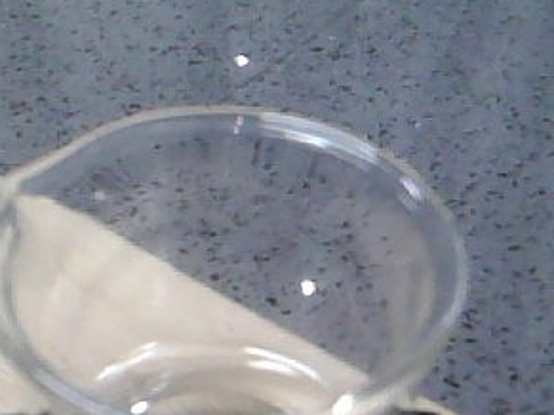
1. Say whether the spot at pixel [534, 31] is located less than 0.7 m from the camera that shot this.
yes
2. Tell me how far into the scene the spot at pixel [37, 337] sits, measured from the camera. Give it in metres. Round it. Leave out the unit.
0.17
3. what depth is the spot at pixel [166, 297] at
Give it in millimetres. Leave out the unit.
179
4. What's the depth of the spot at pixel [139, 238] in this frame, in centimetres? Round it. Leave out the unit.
22
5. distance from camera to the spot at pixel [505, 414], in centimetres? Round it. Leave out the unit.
18
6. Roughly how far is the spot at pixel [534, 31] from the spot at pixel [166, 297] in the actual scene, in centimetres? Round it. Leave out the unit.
18
